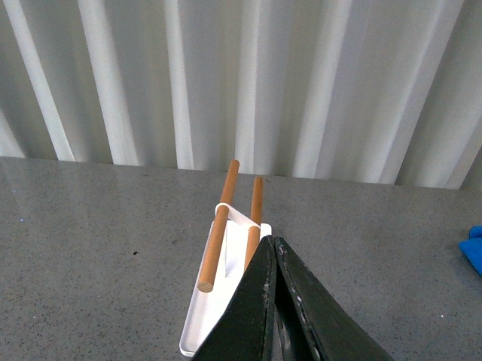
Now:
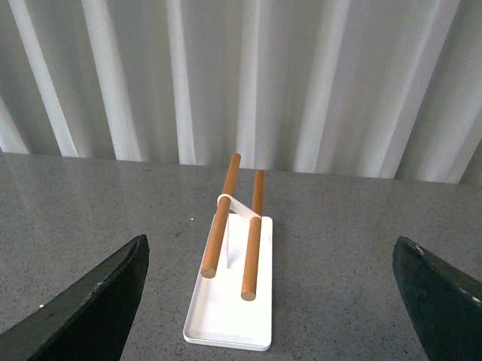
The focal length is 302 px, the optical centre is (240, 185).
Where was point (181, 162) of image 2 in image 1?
[179, 167]
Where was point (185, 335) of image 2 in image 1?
[181, 348]
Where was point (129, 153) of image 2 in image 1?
[126, 158]
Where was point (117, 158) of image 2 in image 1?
[115, 162]
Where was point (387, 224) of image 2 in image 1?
[388, 231]
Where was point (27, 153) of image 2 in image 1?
[23, 156]
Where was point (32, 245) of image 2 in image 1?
[26, 253]
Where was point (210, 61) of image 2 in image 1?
[209, 65]
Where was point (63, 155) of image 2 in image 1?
[59, 159]
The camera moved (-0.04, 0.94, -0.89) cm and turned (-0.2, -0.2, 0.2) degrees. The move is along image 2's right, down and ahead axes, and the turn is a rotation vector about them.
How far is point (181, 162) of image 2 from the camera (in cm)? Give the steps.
Match in image 1: (179, 167)
Lens distortion: small
With the camera's turn undone = (179, 167) rotated by (0.2, 0.2, -0.2) degrees = (180, 166)
Shift in y = 166 - 162 = 4 px, too small to triangulate
Depth ≈ 73.7 cm
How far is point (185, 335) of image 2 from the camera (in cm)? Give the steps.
Match in image 1: (181, 348)
Lens distortion: small
With the camera's turn undone = (181, 348) rotated by (0.2, 0.2, -0.2) degrees = (183, 347)
Shift in y = 347 - 335 = 12 px
Pixels from centre = 347 - 185 = 162 px
Depth = (focal length × move down - pixels from centre × move ahead) / shift = (302 × 0.94 - 162 × (-0.89)) / 12 = (283.88 - (-144.18)) / 12 = 428.06 / 12 = 35.7 cm
